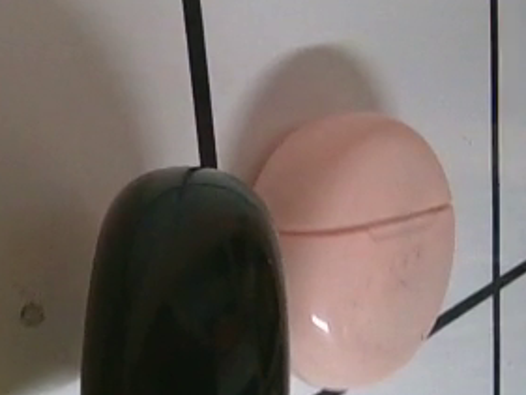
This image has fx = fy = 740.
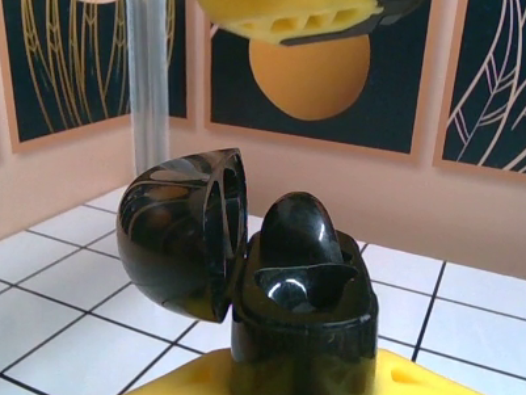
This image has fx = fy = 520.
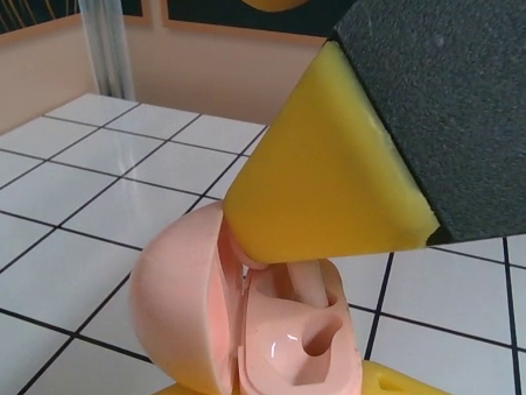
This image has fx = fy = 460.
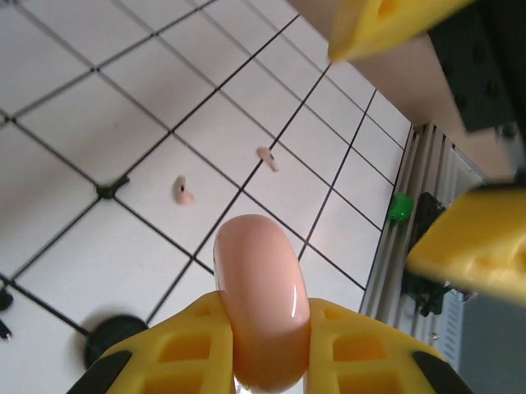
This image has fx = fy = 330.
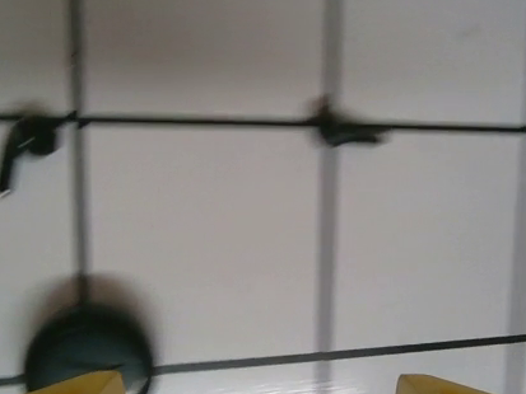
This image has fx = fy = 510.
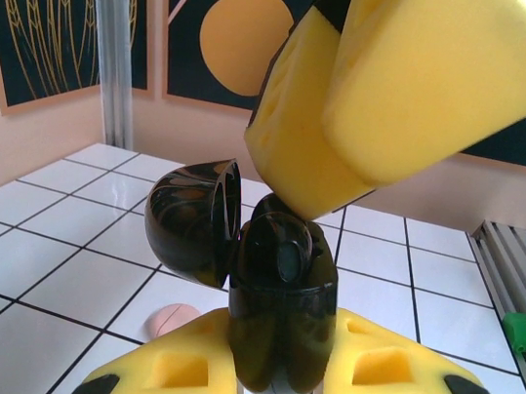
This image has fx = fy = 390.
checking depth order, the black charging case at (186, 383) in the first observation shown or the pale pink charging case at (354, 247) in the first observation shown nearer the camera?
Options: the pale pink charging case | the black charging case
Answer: the black charging case
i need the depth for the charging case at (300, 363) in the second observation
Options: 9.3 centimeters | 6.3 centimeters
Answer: 6.3 centimeters
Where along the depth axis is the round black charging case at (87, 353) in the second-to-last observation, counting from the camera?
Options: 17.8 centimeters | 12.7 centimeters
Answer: 17.8 centimeters
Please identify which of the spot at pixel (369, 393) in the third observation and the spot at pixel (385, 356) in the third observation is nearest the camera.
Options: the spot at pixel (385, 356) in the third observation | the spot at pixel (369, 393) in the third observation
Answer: the spot at pixel (369, 393) in the third observation
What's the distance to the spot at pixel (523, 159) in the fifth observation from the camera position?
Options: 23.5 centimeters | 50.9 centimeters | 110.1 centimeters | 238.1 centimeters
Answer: 23.5 centimeters
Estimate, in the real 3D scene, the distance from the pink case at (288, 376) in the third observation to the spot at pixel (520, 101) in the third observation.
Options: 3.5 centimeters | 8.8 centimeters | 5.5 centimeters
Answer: 5.5 centimeters
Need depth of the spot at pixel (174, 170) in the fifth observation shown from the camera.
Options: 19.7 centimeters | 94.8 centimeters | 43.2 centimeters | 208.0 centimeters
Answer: 19.7 centimeters
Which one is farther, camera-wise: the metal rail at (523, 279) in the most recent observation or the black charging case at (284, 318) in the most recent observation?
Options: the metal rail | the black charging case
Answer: the metal rail
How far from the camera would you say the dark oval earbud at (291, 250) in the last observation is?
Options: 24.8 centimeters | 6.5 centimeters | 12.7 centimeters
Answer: 6.5 centimeters
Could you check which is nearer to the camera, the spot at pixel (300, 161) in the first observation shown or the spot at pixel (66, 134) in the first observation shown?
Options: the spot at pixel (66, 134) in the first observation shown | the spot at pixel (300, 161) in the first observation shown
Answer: the spot at pixel (66, 134) in the first observation shown
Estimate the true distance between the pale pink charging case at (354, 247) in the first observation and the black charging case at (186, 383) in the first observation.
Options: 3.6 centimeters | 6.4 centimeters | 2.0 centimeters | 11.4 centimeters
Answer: 6.4 centimeters
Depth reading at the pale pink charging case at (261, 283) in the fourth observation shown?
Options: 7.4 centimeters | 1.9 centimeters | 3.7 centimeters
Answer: 7.4 centimeters
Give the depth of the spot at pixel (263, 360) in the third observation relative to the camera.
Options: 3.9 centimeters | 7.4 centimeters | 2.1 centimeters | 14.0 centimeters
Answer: 7.4 centimeters
